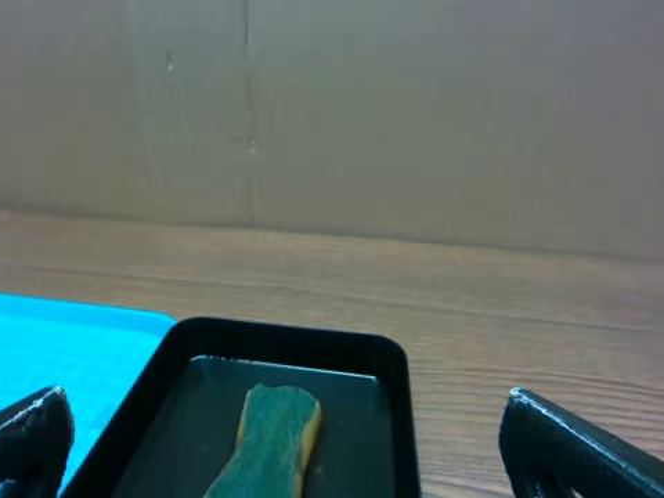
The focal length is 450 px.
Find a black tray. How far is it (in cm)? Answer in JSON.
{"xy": [159, 454], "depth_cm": 29.2}
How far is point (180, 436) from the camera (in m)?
0.305
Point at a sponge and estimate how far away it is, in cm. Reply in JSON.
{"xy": [262, 472], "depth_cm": 25.4}
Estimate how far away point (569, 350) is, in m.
0.401
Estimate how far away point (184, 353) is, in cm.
37.5
